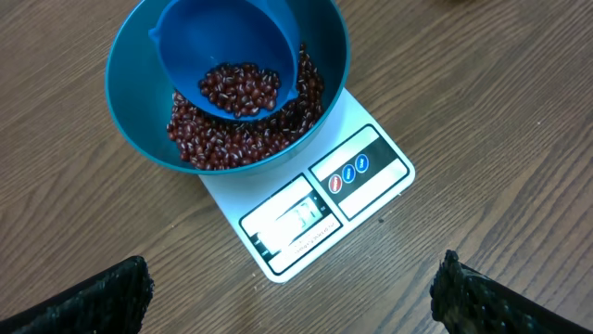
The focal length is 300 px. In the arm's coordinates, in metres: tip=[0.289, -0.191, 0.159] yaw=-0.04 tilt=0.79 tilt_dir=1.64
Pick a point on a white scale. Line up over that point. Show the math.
White scale: pixel (293, 207)
Spot straight below the gripper: (316, 271)
Error right in the image ≈ -0.018 m
Error up in the image ≈ 0.050 m
Image right, in the arm's axes = (cos(yaw), sin(yaw)) = (cos(-0.04), sin(-0.04)) = (0.999, -0.040)
Image up, in the arm's axes = (-sin(yaw), cos(yaw)) = (0.040, 0.999)
Move = error right * image right + error up * image up = -0.018 * (0.999, -0.040) + 0.050 * (0.040, 0.999) = (-0.016, 0.051) m
Goal = tip + move = (0.289, -0.191) + (-0.016, 0.051) = (0.273, -0.140) m
Length of the move = sqrt((-0.016)^2 + 0.051^2) = 0.053 m
Lined up before the move (within 0.02 m)? 0.053 >= 0.02, so no
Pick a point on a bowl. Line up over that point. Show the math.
Bowl: pixel (139, 86)
Spot straight below the gripper: (316, 271)
Error right in the image ≈ -0.130 m
Error up in the image ≈ 0.132 m
Image right, in the arm's axes = (cos(yaw), sin(yaw)) = (cos(-0.04), sin(-0.04)) = (0.999, -0.040)
Image up, in the arm's axes = (-sin(yaw), cos(yaw)) = (0.040, 0.999)
Move = error right * image right + error up * image up = -0.130 * (0.999, -0.040) + 0.132 * (0.040, 0.999) = (-0.125, 0.137) m
Goal = tip + move = (0.289, -0.191) + (-0.125, 0.137) = (0.164, -0.054) m
Length of the move = sqrt((-0.125)^2 + 0.137^2) = 0.185 m
Lined up before the move (within 0.02 m)? 0.185 >= 0.02, so no
